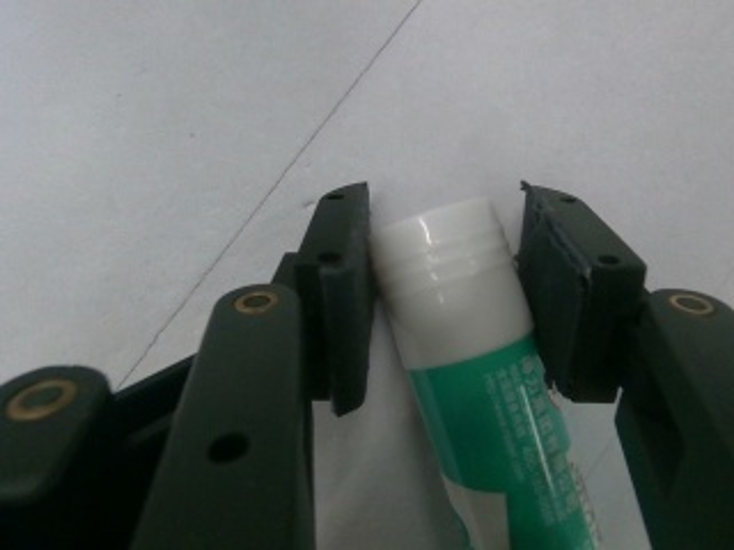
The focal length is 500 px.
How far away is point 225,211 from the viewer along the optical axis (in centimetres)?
11.3

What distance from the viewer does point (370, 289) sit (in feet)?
0.299

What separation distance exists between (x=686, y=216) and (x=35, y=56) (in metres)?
0.150

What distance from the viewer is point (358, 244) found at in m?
0.084

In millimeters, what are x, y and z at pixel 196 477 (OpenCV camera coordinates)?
(-16, 19, 49)

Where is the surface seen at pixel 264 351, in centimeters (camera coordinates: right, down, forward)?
(-1.3, 1.0, 6.5)

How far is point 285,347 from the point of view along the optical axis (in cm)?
6.5

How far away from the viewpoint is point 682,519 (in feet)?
0.188

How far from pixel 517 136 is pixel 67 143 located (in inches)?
3.92

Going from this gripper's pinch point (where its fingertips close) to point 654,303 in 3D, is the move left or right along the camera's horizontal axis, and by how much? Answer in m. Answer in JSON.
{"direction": "right", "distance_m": 0.028}

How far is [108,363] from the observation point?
11.3 cm

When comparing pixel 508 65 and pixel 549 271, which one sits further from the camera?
pixel 508 65

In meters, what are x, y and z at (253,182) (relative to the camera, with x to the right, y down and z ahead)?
(-0.025, -0.021, 0.113)

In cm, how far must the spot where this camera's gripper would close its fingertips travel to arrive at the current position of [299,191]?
3.3

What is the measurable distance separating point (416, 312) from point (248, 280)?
0.040 m

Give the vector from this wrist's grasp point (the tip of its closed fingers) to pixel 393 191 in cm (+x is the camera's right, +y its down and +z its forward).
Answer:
(-0.9, -1.4, 0.4)

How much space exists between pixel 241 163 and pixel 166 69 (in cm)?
2.7

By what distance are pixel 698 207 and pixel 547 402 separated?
0.062m

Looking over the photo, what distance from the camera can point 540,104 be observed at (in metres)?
0.109

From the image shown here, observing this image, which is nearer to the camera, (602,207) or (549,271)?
(549,271)

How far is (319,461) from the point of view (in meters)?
0.109

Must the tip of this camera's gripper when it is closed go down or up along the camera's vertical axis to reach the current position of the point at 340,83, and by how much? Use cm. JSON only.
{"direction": "up", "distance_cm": 3.8}

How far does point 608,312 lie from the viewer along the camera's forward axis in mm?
72

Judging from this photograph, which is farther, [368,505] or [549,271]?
[368,505]

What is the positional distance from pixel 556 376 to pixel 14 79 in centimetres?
13.0
